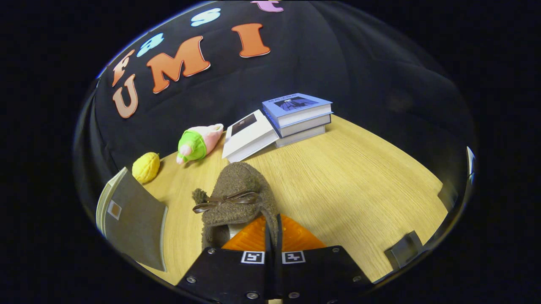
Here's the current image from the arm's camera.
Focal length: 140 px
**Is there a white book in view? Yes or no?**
Yes.

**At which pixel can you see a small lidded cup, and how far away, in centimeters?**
Small lidded cup not visible.

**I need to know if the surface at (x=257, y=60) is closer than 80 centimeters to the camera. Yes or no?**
Yes.

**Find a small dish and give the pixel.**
Small dish not found.

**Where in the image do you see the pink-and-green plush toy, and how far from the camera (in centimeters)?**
(x=196, y=143), 38.0 centimeters

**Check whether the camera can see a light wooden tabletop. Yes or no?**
Yes.

